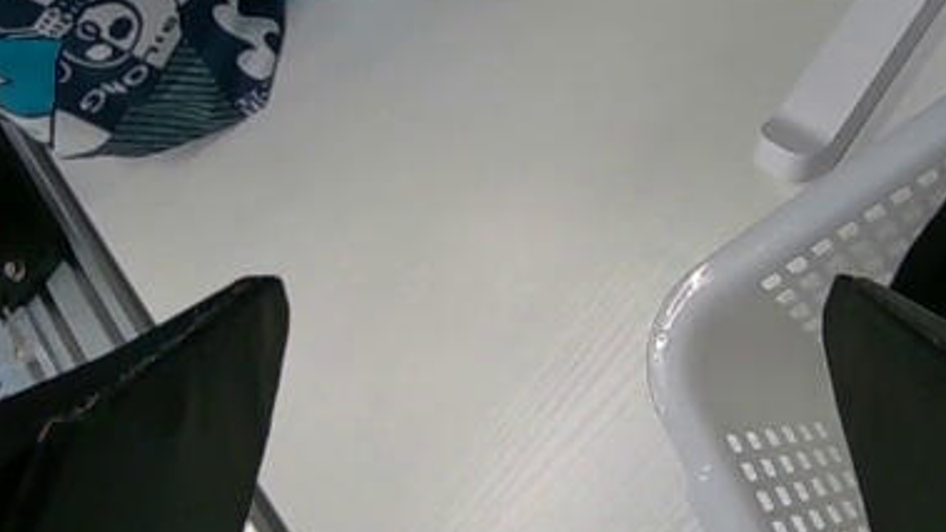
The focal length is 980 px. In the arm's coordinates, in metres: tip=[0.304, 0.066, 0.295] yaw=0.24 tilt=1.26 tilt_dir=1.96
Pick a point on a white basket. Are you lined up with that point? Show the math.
White basket: at (755, 388)
Where the gripper would land if lowered vertically: (857, 442)
Error right in the image: about -0.023 m
Error up in the image: about 0.015 m
Image right, in the arm's axes = (cos(yaw), sin(yaw)) = (cos(0.24), sin(0.24)) = (0.971, 0.238)
Image up, in the arm's axes = (-sin(yaw), cos(yaw)) = (-0.238, 0.971)
Move = error right * image right + error up * image up = -0.023 * (0.971, 0.238) + 0.015 * (-0.238, 0.971) = (-0.026, 0.009) m
Target = tip + move = (0.304, 0.066) + (-0.026, 0.009) = (0.278, 0.075) m
Length of the move = sqrt((-0.026)^2 + 0.009^2) = 0.028 m
Lined up (within 0.02 m)? 0.028 >= 0.02, so no
